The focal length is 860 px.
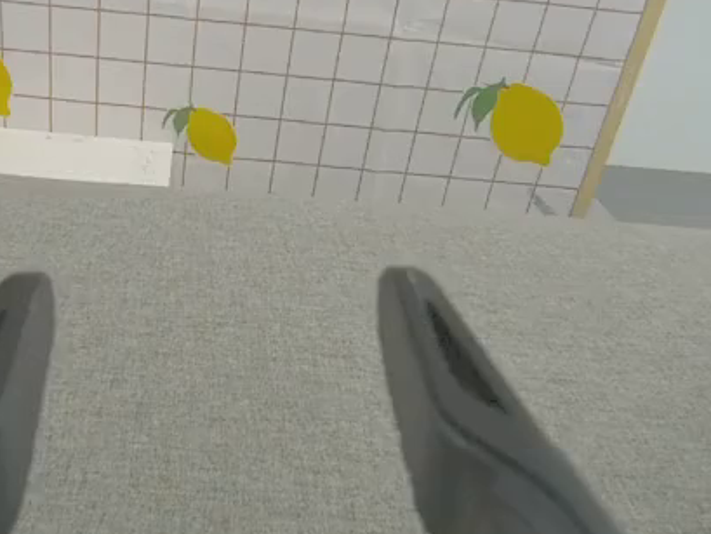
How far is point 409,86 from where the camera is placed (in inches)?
36.72

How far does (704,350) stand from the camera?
0.364 m

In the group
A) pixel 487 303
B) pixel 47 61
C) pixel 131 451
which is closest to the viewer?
pixel 131 451

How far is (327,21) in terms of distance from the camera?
877 millimetres

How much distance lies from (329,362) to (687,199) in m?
1.081

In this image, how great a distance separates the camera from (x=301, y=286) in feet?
1.157

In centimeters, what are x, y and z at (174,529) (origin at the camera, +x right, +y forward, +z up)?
(-5.0, 23.6, -7.3)

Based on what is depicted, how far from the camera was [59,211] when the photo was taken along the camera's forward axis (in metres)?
0.375

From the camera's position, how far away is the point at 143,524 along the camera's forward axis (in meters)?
0.235

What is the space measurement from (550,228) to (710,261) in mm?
72

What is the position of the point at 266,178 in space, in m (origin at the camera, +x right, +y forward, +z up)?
(-0.101, 0.966, 0.101)

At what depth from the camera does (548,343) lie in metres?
0.350

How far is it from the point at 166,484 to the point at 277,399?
5.3 centimetres

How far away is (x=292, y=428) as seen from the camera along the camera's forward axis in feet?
0.912

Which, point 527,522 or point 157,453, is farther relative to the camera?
point 157,453

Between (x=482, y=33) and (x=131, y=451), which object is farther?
(x=482, y=33)

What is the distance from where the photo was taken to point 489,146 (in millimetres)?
987

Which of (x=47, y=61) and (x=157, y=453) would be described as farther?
(x=47, y=61)

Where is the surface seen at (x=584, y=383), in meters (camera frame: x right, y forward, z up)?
(0.080, 0.331, -0.042)

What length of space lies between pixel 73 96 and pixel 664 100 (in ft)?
2.479

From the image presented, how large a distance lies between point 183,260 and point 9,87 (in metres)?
0.615

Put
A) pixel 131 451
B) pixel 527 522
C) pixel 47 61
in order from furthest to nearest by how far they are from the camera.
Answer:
pixel 47 61, pixel 131 451, pixel 527 522
